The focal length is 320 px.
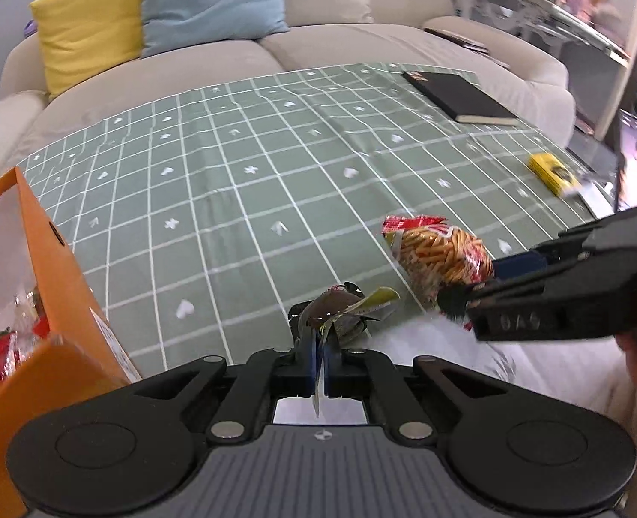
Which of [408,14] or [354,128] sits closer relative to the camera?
[354,128]

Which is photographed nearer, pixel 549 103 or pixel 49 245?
pixel 49 245

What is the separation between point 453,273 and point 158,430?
17.6 cm

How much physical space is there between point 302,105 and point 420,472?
48.1 cm

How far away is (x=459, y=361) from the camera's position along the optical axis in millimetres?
199

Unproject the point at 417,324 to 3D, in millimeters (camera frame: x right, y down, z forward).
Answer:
(71, 47, 220)

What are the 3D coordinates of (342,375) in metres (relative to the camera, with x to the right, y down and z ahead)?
(0.008, 0.036, 0.095)

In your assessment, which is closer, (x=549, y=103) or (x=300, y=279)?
(x=300, y=279)

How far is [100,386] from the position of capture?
0.114 meters

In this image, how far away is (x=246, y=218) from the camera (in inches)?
11.25

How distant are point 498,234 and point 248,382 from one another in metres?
0.284

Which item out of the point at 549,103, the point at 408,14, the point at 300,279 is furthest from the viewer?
the point at 408,14

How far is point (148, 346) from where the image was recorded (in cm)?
20.5

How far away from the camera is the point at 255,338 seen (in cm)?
21.2

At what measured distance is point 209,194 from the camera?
0.308m

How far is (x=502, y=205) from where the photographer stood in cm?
30.6

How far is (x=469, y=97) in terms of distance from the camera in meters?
0.476

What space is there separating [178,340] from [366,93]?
46.5 cm

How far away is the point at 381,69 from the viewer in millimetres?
558

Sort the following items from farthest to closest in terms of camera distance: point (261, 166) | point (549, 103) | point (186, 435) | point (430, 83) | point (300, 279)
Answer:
1. point (549, 103)
2. point (430, 83)
3. point (261, 166)
4. point (300, 279)
5. point (186, 435)

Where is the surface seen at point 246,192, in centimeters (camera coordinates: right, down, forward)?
(-7.1, -6.6, 30.9)

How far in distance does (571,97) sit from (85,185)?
4.598ft
